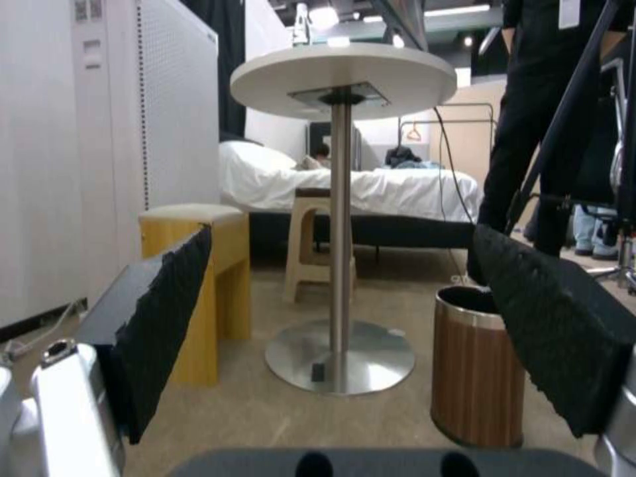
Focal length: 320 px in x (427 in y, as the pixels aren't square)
Which is the closer of the two, the spot at pixel (20, 41) or the spot at pixel (233, 238)? Answer in a sentence.
=> The spot at pixel (233, 238) sits closer.
depth from camera for the spot at pixel (171, 121)
(in m) Answer in a sentence.
=> Its depth is about 1.33 meters.
At what distance from the camera does the spot at pixel (206, 385) appear, in m? Tell me briefly.
=> Maybe 1.05 meters.
If I'm looking through this camera, how far away is the spot at pixel (232, 36), in m? Tell me briefly.
=> Somewhere near 3.10 meters.
How far off is the spot at pixel (233, 238) from the spot at pixel (167, 185), in m? Tell me briefly.
=> About 0.38 meters apart.
Which of the spot at pixel (519, 98) or the spot at pixel (167, 185) is the shorter distance from the camera? Answer in a sentence.
=> The spot at pixel (167, 185) sits closer.
Measure the spot at pixel (519, 98) to the spot at pixel (206, 385), straight line. (in m) Tell me briefly.
=> Looks like 1.73 meters.
